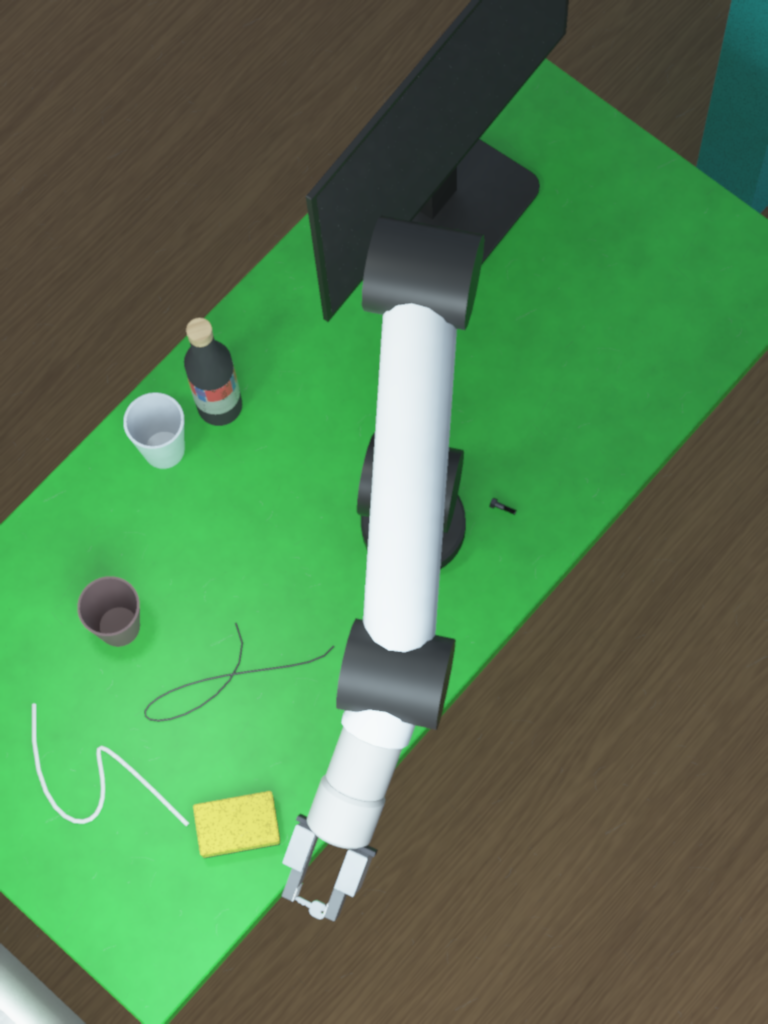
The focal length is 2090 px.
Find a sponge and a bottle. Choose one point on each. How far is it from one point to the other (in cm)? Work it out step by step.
Sponge: at (236, 824), depth ≈ 250.6 cm
Bottle: at (211, 376), depth ≈ 257.4 cm
Gap in the image plane ≈ 54.3 cm
Depth gap = 257.4 − 250.6 = 6.8 cm
Total distance = √(gap in the image plane² + depth gap²) = √(54.3² + 6.8²) = 54.7 cm
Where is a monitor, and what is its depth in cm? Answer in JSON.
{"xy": [436, 144], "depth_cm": 259.3}
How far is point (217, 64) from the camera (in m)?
3.727
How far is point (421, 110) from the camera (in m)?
2.475
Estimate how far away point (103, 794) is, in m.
2.545
